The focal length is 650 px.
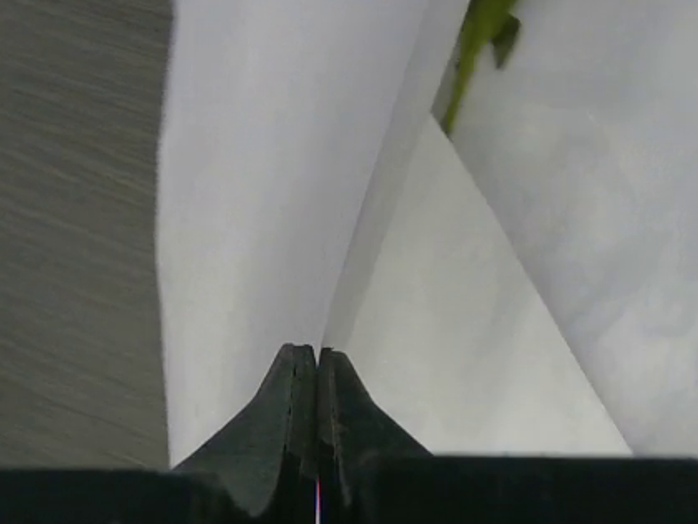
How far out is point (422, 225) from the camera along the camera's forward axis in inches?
12.37

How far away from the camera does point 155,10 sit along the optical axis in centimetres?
33.1

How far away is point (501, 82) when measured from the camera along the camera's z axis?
0.303 m

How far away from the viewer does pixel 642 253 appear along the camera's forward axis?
11.71 inches

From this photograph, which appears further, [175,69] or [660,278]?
[175,69]

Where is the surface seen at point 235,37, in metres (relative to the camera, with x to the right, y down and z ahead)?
(-0.054, -0.106, 0.310)

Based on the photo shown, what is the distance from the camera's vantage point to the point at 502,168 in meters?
0.306

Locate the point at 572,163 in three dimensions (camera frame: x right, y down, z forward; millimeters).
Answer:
(101, -44, 300)

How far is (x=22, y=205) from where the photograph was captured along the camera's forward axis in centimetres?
35.5

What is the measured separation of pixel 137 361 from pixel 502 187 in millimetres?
211

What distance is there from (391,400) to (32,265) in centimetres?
21.1

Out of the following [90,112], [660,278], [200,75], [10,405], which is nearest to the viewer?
[660,278]

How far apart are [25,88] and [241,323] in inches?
6.87

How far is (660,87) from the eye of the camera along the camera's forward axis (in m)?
0.291

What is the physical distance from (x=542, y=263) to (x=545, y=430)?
80 mm

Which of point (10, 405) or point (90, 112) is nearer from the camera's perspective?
point (90, 112)

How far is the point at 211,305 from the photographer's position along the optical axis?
329 mm

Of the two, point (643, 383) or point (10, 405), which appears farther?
point (10, 405)

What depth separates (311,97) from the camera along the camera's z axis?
305 millimetres

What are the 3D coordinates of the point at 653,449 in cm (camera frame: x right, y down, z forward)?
(14.2, 8.7, 30.3)

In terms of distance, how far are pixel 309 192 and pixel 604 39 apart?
0.148 m

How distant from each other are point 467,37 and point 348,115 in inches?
2.46

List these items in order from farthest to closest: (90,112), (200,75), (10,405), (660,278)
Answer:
(10,405)
(90,112)
(200,75)
(660,278)
